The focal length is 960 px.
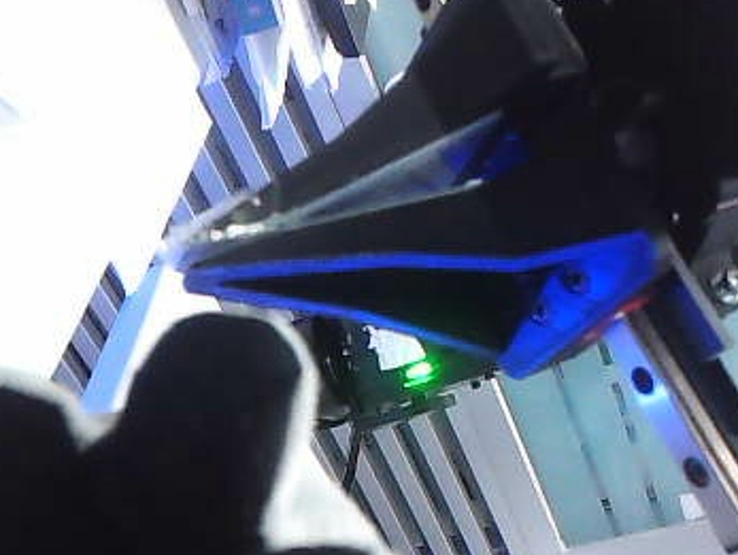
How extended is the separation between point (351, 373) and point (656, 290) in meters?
0.30

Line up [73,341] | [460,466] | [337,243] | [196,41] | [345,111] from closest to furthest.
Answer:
[337,243]
[73,341]
[196,41]
[345,111]
[460,466]

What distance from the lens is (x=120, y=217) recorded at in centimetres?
48.8

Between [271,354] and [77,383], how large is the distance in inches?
13.22

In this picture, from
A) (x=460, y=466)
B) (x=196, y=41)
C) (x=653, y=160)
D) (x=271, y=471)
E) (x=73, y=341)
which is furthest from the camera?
(x=460, y=466)

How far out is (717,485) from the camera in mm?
186

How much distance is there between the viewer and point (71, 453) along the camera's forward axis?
9.7 centimetres

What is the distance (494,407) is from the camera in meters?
1.26

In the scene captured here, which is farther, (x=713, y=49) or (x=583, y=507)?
(x=583, y=507)

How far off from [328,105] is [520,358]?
609 mm

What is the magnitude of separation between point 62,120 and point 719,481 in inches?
14.41

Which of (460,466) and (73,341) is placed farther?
(460,466)

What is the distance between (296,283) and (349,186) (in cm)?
2.2

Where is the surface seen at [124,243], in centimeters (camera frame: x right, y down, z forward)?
(-12.3, -1.7, 48.3)

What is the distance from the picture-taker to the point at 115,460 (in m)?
0.09

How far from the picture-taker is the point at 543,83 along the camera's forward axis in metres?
0.19

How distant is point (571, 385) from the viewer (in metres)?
1.27

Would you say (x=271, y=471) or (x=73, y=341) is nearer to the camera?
(x=271, y=471)

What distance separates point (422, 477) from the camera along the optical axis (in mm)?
1334

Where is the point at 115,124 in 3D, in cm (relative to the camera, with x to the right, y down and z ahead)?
(-13.5, -8.2, 51.4)

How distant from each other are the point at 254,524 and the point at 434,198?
0.10 meters

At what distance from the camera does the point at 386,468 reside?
1.32 m

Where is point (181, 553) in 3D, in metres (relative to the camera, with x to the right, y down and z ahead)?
(-0.018, 0.026, 0.091)
